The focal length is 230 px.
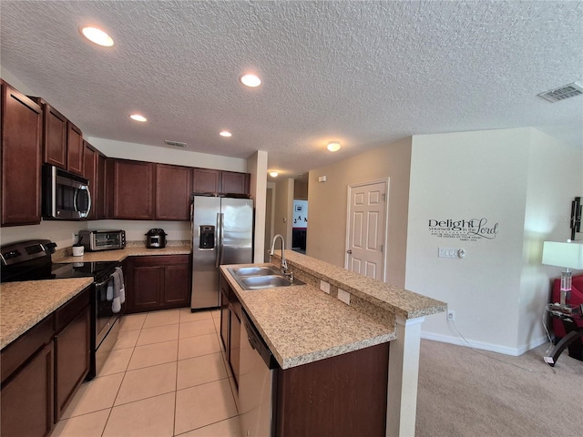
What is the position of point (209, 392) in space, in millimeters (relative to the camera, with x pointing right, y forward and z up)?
(-673, 1885, -1439)

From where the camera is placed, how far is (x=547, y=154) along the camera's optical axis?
107 inches

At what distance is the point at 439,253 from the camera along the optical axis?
2811 mm

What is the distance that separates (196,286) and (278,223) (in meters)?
3.79

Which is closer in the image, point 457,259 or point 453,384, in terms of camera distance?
point 453,384

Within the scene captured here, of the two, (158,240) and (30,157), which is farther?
(158,240)

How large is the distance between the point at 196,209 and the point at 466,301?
3716 mm

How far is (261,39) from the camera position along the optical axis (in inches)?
54.5

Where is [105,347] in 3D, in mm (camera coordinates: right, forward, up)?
(-1803, 2211, -1248)

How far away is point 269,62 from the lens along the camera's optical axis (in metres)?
1.58

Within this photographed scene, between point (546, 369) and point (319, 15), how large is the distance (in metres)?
3.73

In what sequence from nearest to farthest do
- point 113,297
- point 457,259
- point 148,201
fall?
point 113,297 < point 457,259 < point 148,201

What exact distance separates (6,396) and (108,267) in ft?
4.74

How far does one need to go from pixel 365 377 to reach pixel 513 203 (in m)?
2.71

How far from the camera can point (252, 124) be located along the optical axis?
2672 mm

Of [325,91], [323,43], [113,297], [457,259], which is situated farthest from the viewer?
[457,259]

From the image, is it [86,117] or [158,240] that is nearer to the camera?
[86,117]

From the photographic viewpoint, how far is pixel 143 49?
1.48m

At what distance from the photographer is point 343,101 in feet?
6.89

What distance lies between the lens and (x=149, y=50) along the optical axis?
149 centimetres

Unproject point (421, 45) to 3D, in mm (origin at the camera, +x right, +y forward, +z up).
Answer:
(789, 1388, 1054)

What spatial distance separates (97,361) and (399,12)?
343 cm

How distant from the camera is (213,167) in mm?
4117
